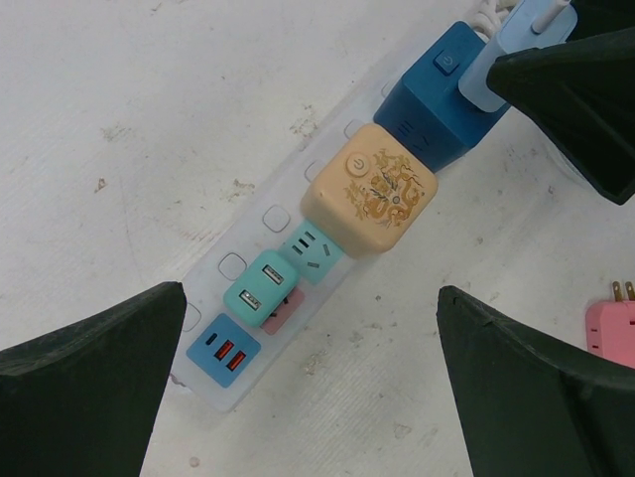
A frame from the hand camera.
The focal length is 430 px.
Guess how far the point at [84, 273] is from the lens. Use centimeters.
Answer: Roughly 29 centimeters.
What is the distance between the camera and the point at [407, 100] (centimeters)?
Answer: Roughly 25 centimeters.
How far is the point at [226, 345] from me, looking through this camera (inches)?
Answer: Roughly 11 inches.
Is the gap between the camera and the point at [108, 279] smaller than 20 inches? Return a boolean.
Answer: True
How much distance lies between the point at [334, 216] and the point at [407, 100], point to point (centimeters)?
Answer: Roughly 8 centimeters.
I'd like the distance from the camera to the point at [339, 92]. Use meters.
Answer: Roughly 0.34 meters.
